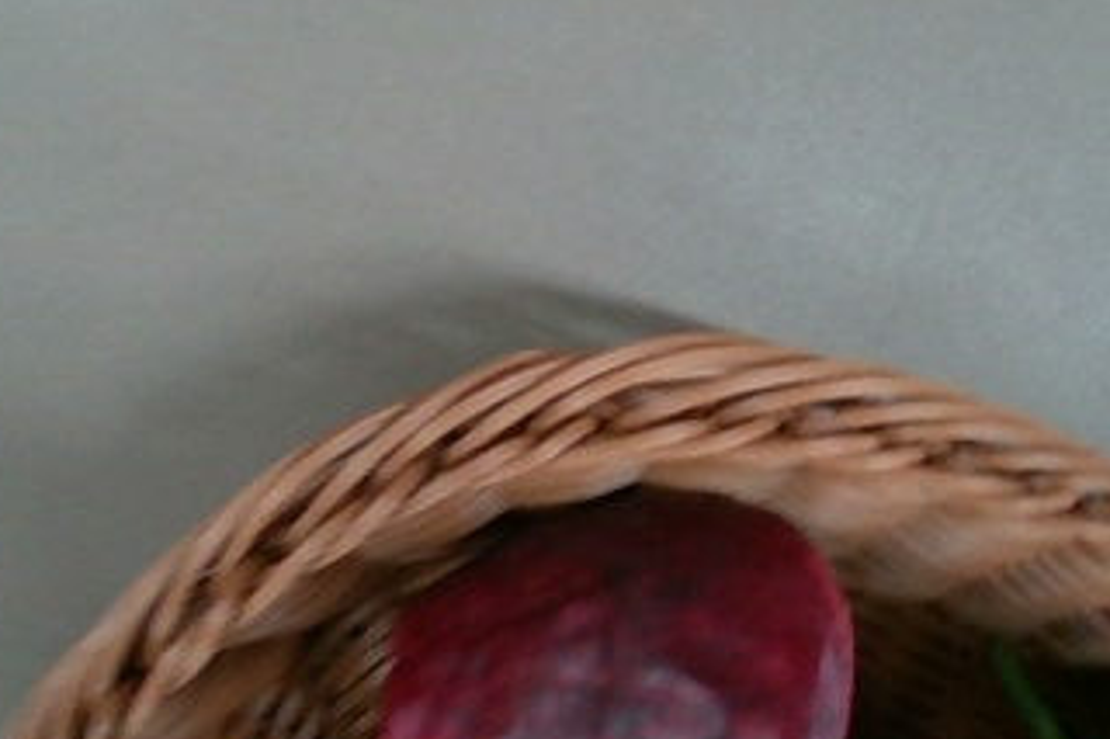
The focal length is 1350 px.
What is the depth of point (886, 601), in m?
0.27
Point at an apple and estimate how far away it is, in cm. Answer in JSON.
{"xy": [626, 688], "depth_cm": 20.4}
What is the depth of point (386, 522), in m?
0.20
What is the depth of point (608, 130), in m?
0.26
